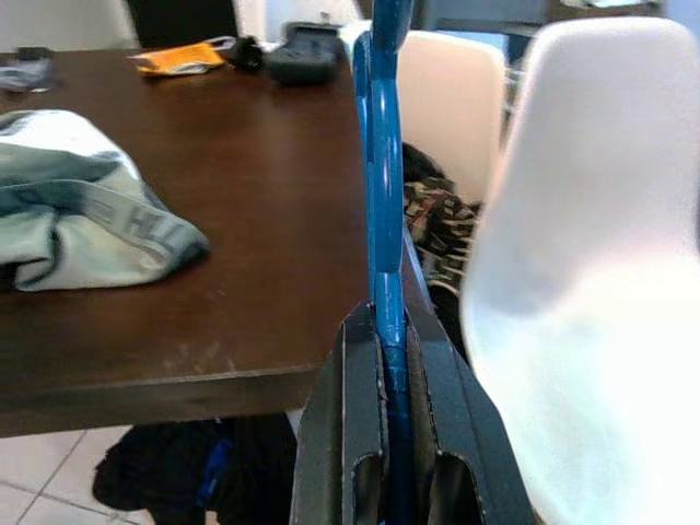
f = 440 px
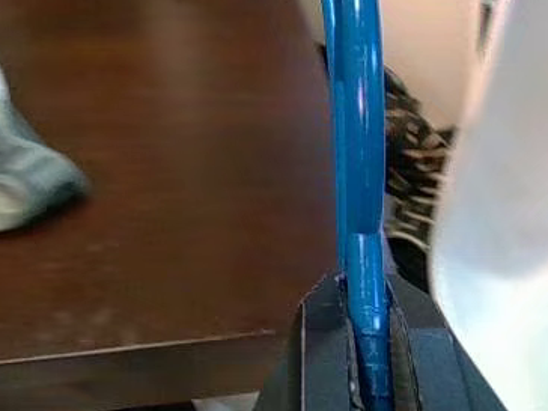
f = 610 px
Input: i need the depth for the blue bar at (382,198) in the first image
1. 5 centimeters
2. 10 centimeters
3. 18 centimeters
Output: 2
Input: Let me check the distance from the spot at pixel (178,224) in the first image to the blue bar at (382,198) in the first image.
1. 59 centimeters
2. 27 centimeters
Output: 2
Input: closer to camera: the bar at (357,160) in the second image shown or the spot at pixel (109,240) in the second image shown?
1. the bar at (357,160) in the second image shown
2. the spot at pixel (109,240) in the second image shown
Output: 1
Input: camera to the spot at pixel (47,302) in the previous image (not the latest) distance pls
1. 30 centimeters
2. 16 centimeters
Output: 1
